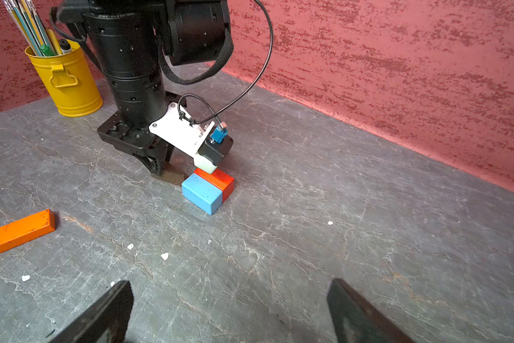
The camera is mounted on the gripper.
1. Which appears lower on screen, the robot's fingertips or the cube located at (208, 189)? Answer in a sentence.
The robot's fingertips are lower in the picture.
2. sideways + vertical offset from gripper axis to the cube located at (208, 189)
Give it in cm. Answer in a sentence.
To center the cube located at (208, 189) on the tool axis, the gripper moves 3.0 centimeters to the left and 6.0 centimeters down.
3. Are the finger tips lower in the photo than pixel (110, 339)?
No.
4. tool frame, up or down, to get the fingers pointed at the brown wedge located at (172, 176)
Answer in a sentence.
For pointing at the brown wedge located at (172, 176), the required vertical shift in the gripper's own frame is down.
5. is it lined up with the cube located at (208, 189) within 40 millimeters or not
No
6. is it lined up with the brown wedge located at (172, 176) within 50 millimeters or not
No
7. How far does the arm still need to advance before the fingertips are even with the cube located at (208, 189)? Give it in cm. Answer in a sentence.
The fingertips would draw even with the cube located at (208, 189) after a forward move of 20.0 centimeters.
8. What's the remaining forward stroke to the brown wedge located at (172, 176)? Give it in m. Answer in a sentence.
The along-axis distance from the fingertips to the brown wedge located at (172, 176) works out to 0.251 meters.
